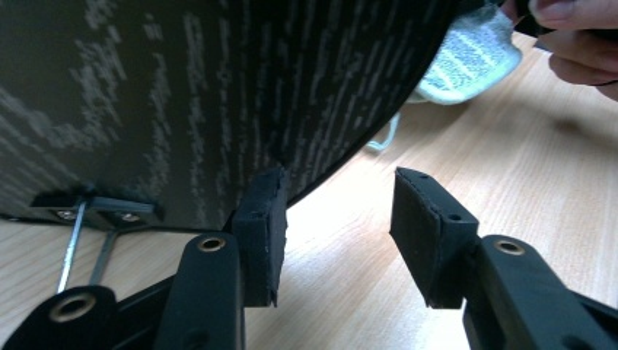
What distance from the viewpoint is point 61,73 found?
0.259 ft

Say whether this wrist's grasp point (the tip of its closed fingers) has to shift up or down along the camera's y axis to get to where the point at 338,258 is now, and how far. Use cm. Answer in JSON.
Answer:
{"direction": "down", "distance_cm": 3.2}

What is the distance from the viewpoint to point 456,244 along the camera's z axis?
7.3 centimetres

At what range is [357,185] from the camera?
183mm

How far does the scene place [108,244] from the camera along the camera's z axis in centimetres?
14.1

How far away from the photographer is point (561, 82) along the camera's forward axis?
0.998 ft

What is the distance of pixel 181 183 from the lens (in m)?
0.117

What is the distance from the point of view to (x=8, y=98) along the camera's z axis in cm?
8.4

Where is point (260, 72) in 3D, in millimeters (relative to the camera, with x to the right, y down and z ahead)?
(-13, -26, 81)

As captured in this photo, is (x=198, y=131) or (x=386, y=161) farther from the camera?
(x=386, y=161)

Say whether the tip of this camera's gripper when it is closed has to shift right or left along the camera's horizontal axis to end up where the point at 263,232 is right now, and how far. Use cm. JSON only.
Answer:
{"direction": "left", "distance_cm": 2.0}

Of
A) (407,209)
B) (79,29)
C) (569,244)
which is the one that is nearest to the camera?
(79,29)

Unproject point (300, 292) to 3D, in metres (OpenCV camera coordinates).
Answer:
(-0.004, 0.050, 0.136)

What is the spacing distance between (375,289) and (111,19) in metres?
0.133

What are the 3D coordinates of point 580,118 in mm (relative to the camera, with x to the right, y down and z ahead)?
(225, -47, 260)

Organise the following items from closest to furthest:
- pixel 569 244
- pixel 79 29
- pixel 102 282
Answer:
pixel 79 29, pixel 102 282, pixel 569 244

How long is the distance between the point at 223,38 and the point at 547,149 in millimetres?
245

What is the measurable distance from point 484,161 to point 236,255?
198 mm

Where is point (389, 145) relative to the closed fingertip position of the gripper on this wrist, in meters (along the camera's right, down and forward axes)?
(0.044, -0.028, 0.098)

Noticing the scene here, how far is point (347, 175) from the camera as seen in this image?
187mm

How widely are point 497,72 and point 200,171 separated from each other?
173mm

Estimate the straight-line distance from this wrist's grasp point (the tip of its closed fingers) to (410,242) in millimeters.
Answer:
33

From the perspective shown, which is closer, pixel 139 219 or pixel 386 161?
pixel 139 219

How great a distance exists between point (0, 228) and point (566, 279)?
0.875 ft

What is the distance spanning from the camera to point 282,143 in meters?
0.103

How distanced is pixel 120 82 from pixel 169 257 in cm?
8.6

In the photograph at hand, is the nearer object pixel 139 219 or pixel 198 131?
pixel 198 131
